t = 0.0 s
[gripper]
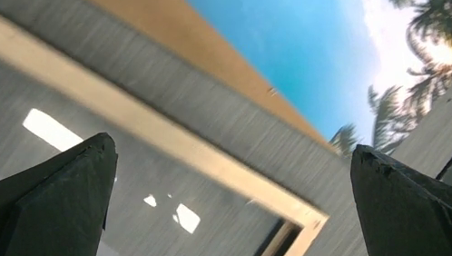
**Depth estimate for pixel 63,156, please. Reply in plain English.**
12.4cm or so.

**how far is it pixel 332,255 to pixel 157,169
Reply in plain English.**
Approximately 16.8cm.

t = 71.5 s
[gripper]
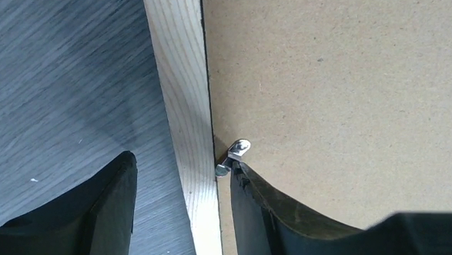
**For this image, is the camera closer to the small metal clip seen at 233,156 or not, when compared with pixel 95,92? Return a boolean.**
False

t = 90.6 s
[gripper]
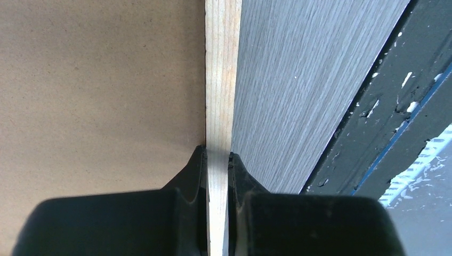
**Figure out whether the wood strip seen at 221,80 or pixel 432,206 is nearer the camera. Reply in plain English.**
The wood strip seen at 221,80 is nearer.

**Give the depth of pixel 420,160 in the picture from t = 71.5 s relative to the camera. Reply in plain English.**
18.1cm.

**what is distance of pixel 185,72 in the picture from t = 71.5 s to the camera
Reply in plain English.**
Its depth is about 10.5cm.

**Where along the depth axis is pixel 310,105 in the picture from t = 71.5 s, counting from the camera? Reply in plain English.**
That's 14.0cm.

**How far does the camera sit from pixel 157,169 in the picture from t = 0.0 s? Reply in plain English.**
Looks like 24.6cm.

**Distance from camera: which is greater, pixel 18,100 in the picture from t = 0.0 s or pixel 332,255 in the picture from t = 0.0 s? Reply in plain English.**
Pixel 332,255 in the picture from t = 0.0 s is farther.

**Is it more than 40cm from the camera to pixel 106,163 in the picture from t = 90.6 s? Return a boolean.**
False

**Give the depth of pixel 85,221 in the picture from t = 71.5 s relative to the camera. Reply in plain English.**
It's roughly 7.3cm from the lens.

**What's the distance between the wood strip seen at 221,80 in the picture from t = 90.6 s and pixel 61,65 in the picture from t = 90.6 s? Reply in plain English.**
11.0cm

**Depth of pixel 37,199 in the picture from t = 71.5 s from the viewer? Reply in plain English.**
Roughly 16.3cm.

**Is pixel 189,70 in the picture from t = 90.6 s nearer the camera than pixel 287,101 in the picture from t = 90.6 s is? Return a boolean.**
True

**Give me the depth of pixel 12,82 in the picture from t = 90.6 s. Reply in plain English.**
Maybe 14.8cm.

